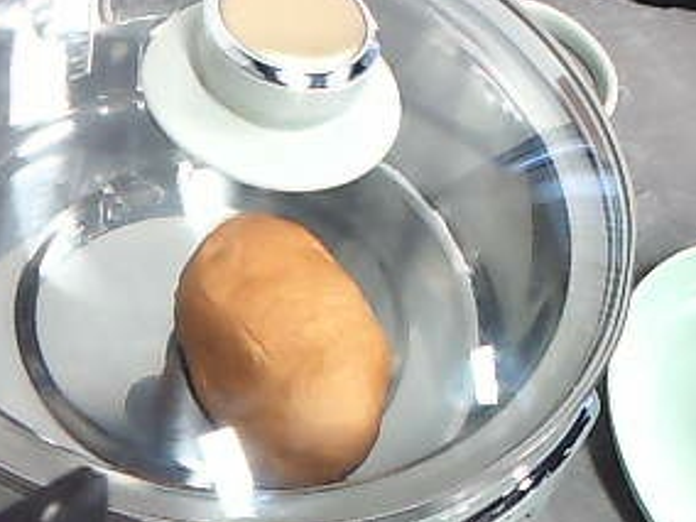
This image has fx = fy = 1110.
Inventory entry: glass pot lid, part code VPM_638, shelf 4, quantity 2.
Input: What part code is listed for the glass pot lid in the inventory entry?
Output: VPM_638
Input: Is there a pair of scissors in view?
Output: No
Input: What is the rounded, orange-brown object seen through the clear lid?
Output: A potato or a bread roll
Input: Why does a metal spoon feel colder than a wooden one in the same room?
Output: Metal conducts heat away from your hand faster than wood does.
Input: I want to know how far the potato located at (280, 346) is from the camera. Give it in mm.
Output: ~346 millimetres
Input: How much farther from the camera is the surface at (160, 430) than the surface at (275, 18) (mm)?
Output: ~98 millimetres
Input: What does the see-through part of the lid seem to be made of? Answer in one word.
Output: Glass
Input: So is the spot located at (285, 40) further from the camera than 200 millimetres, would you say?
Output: Yes
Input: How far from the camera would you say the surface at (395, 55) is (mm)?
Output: ~410 millimetres
